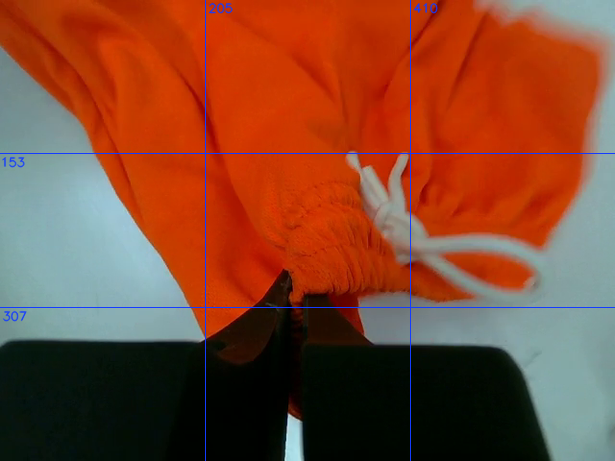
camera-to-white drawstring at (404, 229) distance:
23.8 centimeters
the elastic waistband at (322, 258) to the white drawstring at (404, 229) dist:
12.1 centimeters
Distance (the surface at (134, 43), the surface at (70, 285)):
20.9 centimeters
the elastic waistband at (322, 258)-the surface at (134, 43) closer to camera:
the elastic waistband at (322, 258)
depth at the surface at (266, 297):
11.1 centimeters
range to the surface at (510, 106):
26.3 centimeters
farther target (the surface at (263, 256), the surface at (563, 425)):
the surface at (563, 425)
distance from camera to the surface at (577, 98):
25.1 centimeters
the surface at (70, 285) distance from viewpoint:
32.3 centimeters
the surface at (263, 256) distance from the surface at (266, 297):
12.3 centimeters
